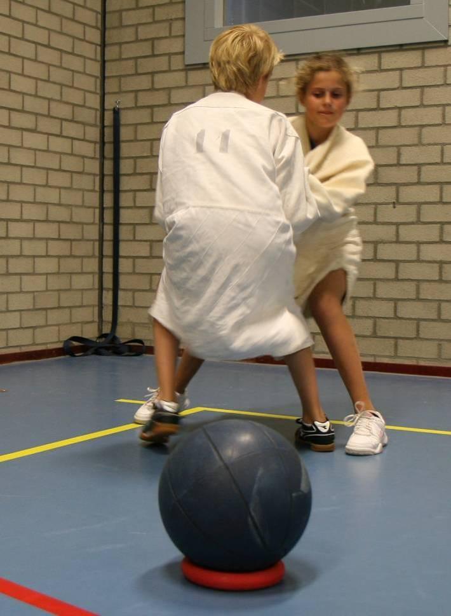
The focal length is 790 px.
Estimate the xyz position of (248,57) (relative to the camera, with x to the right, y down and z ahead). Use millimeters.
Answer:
(73, -809, 2568)

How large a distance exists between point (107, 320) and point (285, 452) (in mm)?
4489

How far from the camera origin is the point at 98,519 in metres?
2.00

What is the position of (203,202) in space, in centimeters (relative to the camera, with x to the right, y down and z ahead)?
(-7, -33, 245)

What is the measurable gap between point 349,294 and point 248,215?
0.74m

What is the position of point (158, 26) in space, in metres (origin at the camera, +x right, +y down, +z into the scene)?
(-0.49, -2.04, 5.76)

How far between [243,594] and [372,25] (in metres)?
4.18

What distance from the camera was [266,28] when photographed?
17.4ft

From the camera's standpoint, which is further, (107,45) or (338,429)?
(107,45)

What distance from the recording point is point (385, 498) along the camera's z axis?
222cm

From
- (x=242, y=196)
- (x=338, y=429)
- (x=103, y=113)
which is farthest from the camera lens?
(x=103, y=113)

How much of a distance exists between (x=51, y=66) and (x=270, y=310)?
362cm

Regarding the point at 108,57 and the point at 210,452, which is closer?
the point at 210,452

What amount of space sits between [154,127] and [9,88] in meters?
1.10

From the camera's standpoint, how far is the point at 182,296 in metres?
2.53

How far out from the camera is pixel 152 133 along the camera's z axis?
5.78 meters

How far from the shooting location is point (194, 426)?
3109 mm

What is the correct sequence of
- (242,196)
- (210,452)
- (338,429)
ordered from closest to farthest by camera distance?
(210,452), (242,196), (338,429)

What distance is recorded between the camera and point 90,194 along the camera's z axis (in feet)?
19.3

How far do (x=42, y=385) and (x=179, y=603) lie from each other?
282cm

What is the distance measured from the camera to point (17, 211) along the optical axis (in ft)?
17.1

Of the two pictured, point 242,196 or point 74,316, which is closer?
point 242,196

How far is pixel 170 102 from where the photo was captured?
5.73 m
